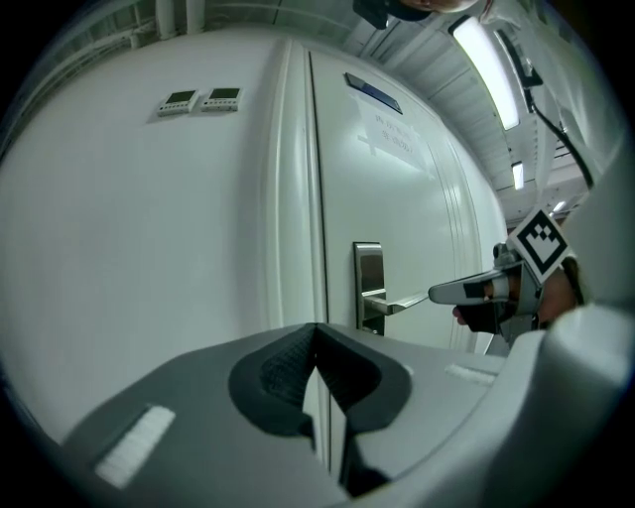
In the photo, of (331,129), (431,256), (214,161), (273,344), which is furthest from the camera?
(431,256)

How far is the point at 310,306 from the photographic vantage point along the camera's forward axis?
0.242 m

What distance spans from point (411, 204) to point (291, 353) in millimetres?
457

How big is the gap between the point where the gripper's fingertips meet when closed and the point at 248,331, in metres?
0.166

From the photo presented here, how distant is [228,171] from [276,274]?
19.4 centimetres

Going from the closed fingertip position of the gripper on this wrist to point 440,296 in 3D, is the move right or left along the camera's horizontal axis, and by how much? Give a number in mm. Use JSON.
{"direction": "right", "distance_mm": 154}

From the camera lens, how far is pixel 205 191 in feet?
0.661

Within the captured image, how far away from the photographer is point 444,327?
0.417 metres

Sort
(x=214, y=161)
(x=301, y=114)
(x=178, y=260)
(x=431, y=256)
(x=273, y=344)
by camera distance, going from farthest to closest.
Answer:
(x=431, y=256)
(x=301, y=114)
(x=214, y=161)
(x=178, y=260)
(x=273, y=344)

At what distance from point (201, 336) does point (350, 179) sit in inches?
15.85

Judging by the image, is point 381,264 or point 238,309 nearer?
point 238,309

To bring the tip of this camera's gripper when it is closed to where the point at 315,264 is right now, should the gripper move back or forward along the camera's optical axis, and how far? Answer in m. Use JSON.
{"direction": "forward", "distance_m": 0.146}

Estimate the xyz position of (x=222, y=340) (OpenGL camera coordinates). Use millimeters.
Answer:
(-145, -137, -194)

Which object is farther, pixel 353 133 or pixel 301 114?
pixel 353 133

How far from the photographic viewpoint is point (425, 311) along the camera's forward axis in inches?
14.46

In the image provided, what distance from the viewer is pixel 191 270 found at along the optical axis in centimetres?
18.8

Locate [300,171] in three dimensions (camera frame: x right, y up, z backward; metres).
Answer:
(-0.028, 0.150, -0.250)

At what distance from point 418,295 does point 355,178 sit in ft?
0.938

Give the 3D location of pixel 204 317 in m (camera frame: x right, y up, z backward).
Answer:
(-0.168, -0.096, -0.188)

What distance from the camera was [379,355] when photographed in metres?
0.062

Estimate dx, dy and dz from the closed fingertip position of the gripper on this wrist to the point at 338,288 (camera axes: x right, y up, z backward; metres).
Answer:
(0.035, -0.010, -0.158)

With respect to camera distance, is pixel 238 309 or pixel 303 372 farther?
pixel 238 309

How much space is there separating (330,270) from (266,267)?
0.114m

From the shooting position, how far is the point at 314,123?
28.4cm

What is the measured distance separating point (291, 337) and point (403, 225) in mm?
379

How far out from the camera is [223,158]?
8.41 inches

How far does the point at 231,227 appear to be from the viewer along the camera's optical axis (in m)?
0.214
